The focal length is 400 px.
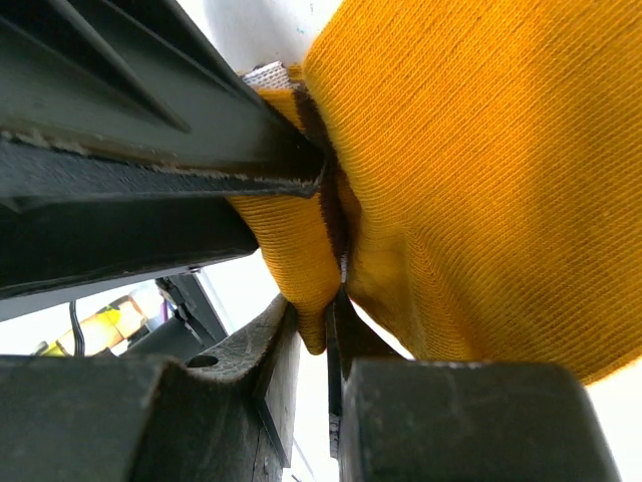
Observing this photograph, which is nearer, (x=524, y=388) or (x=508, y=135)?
(x=524, y=388)

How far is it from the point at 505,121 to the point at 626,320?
42mm

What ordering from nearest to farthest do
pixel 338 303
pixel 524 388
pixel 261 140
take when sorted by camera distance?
pixel 524 388 < pixel 261 140 < pixel 338 303

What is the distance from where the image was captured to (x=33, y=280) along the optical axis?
78mm

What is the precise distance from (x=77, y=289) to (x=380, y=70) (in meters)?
0.080

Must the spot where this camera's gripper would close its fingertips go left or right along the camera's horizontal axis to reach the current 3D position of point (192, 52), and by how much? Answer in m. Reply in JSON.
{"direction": "left", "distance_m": 0.025}

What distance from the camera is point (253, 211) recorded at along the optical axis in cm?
10.7

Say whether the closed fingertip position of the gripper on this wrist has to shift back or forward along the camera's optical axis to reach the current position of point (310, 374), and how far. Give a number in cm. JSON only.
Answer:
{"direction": "forward", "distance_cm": 9.6}

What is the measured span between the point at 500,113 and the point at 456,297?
4.4cm

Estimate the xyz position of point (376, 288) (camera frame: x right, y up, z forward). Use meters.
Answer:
(0.015, -0.015, 0.122)

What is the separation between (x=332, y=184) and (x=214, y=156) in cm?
4.2

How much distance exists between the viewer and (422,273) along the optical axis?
9.8 cm

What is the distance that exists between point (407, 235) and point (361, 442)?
69 millimetres

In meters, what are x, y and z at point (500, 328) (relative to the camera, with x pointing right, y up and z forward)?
(0.038, -0.020, 0.088)

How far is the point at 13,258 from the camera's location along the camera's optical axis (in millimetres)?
78

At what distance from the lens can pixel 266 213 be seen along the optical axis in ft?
0.350

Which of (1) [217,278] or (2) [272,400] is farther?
(1) [217,278]

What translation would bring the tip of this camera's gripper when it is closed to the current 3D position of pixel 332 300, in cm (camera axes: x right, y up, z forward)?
(0.6, 0.0, -2.9)

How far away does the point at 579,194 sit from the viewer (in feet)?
0.224

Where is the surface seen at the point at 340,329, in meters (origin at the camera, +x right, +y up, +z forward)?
(0.003, -0.022, 0.094)

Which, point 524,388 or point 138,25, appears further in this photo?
point 138,25

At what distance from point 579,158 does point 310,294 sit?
7.9 cm

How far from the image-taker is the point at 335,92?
0.256ft

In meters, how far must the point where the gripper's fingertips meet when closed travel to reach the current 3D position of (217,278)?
0.142

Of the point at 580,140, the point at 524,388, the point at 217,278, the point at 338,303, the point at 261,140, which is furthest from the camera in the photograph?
the point at 217,278

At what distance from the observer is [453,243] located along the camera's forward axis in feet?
0.288

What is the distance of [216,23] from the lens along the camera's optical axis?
0.120 m
